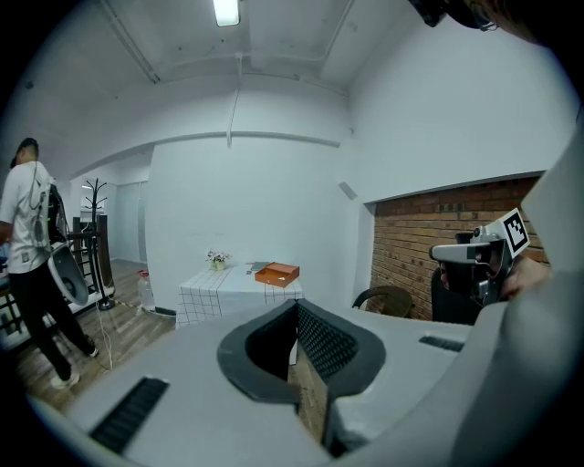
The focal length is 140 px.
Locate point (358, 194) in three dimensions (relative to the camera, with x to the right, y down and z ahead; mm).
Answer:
(705, -412, 1389)

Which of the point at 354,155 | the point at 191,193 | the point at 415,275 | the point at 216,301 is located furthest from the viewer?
the point at 354,155

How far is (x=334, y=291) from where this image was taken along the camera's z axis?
1568 mm

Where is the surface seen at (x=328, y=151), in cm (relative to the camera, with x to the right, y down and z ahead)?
(41.1, -95.7, 146.8)

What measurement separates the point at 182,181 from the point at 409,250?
2.312 metres

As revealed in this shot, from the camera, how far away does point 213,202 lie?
1289 millimetres

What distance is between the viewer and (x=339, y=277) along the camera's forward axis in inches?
61.83

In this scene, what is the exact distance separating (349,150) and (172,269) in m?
2.394

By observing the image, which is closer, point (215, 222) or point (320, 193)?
point (215, 222)

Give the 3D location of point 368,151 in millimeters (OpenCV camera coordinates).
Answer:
(791, -855, 1229)

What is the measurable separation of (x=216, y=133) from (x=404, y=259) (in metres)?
2.238

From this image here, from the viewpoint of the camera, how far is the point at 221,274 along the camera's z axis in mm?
1013

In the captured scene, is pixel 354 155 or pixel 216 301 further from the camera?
pixel 354 155

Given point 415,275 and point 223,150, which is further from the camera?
point 223,150

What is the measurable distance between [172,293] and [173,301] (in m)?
0.112

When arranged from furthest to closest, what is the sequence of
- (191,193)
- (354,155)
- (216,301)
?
(354,155) → (191,193) → (216,301)

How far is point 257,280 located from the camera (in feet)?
3.078

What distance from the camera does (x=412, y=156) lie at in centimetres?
73.8

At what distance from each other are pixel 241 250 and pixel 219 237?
0.866ft

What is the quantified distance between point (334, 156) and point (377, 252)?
1.209 metres

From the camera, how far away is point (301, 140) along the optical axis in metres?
1.406

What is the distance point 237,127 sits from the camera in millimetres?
1215

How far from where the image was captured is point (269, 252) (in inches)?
55.61
